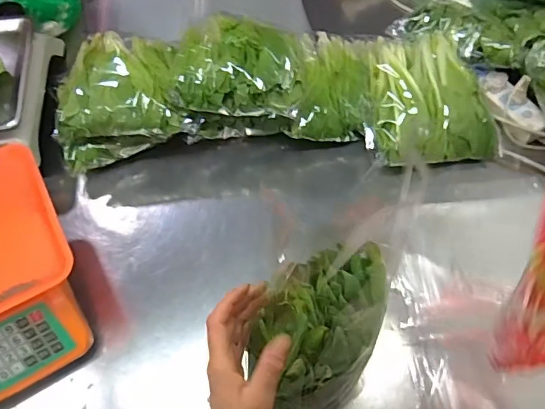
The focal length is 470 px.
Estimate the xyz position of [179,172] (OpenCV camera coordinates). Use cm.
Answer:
(-15.1, -5.1, 76.9)

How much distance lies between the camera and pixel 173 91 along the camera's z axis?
660 millimetres

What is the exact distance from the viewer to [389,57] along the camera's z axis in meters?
0.701

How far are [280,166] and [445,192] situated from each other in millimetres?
263

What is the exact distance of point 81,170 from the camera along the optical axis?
27.94 inches

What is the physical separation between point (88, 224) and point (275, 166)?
0.312m

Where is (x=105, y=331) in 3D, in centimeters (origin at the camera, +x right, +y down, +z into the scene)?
(-22.3, 17.1, 62.2)

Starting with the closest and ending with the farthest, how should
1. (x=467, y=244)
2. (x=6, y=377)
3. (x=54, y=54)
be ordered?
(x=6, y=377), (x=467, y=244), (x=54, y=54)

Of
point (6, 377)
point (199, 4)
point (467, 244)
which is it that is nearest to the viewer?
point (6, 377)

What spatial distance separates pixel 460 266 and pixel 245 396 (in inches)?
15.07

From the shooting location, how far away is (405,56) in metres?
0.708

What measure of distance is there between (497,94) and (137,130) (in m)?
0.556

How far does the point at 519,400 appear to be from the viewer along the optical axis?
1.706ft

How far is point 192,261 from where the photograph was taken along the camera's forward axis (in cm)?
66.7

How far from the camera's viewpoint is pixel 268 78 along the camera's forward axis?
64.7 centimetres

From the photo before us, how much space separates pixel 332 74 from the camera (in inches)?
29.06

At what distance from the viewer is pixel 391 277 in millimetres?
630

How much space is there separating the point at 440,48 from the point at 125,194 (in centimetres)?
54.1

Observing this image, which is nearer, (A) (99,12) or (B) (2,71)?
(B) (2,71)

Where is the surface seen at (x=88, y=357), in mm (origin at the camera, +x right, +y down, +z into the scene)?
(-237, 198, 599)

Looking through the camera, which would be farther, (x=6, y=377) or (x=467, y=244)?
(x=467, y=244)

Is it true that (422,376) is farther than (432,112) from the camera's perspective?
No

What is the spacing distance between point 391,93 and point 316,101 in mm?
110
